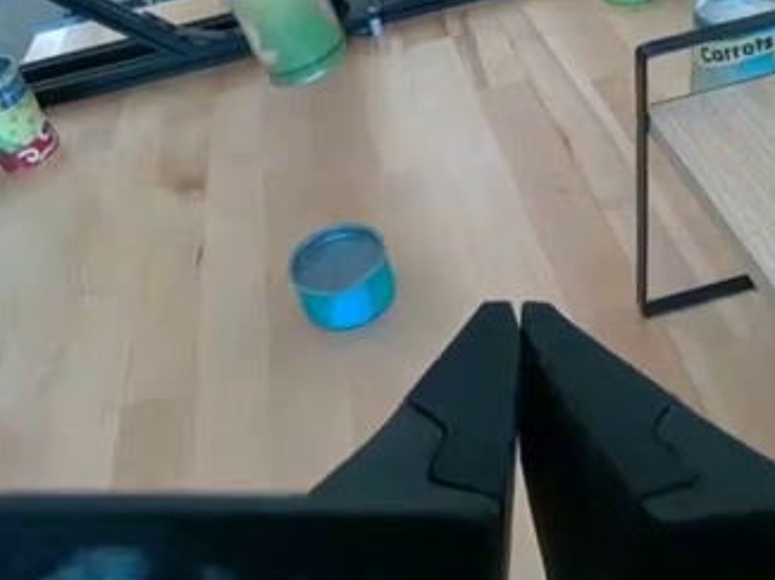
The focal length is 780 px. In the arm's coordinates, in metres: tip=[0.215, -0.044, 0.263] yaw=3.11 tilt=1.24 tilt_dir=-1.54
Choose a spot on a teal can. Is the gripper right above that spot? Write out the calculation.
Teal can: pixel (337, 263)
Spot straight below the gripper: below the image
Gap right in the image: about -0.121 m
Gap up in the image: about 0.295 m
Image right, in the arm's axes = (cos(yaw), sin(yaw)) = (cos(3.11), sin(3.11)) = (-1.000, 0.032)
Image up, in the arm's axes = (-sin(yaw), cos(yaw)) = (-0.032, -1.000)
Move = gap right * image right + gap up * image up = -0.121 * (-1.000, 0.032) + 0.295 * (-0.032, -1.000) = (0.112, -0.299) m
Target = tip + move = (0.215, -0.044) + (0.112, -0.299) = (0.327, -0.343) m
Length of the move = sqrt(0.112^2 + (-0.299)^2) = 0.319 m
Lined up (within 0.02 m)? 0.319 >= 0.02, so no
